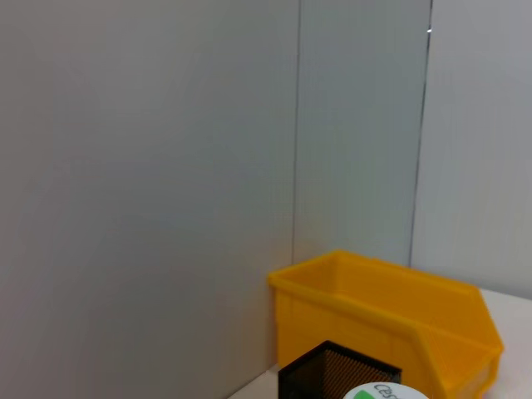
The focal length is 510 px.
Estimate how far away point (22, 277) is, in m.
0.357
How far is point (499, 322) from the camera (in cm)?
73.5
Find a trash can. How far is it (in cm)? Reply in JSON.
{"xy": [391, 333], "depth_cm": 47.6}
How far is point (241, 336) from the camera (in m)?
0.564
